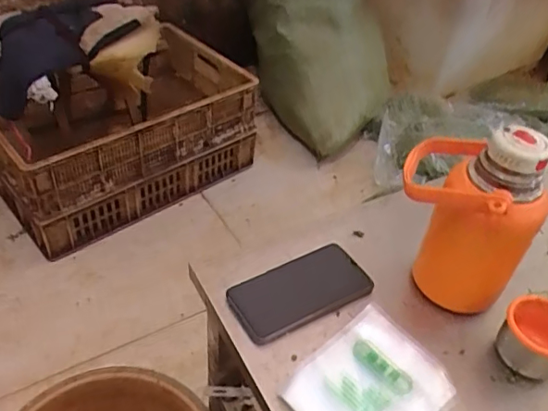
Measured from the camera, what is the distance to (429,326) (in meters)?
0.59

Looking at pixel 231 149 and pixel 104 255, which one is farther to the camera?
pixel 231 149

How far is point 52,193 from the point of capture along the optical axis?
111.8 centimetres

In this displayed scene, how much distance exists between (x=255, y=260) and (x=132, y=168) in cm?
72.7

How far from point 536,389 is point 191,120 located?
954 mm

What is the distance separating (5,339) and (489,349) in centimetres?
93.0

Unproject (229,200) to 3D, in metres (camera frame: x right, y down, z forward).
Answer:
(-0.118, -0.013, 1.399)

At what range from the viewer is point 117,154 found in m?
1.18

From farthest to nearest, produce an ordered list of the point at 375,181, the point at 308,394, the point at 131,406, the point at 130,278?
the point at 375,181 > the point at 130,278 > the point at 131,406 > the point at 308,394

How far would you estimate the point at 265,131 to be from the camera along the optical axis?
172.7 cm

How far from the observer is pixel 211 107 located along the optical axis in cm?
130.1

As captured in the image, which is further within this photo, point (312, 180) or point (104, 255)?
point (312, 180)

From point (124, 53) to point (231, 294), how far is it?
2.519 ft

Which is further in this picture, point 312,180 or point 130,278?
point 312,180

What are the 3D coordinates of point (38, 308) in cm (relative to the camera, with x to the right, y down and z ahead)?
(-50.3, 22.0, 112.6)

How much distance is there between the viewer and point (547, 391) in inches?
21.36

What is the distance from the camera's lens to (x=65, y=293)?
1148 millimetres

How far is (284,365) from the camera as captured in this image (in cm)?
53.0

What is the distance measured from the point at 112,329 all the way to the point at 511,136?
34.25 inches

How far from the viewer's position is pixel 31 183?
1088 mm

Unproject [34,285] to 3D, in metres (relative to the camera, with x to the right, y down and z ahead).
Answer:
(-0.529, 0.177, 1.166)

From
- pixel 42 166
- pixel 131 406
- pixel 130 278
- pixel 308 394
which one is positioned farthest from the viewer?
pixel 130 278

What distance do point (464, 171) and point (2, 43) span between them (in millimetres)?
1081
